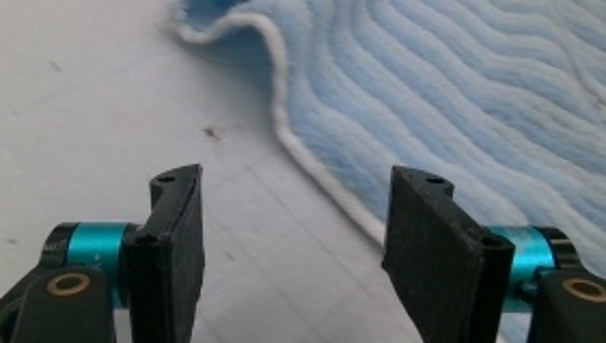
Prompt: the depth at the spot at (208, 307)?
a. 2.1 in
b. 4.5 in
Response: b.

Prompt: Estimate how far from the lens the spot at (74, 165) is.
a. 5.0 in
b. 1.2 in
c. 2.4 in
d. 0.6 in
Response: a.

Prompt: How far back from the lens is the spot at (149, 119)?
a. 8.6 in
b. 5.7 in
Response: b.

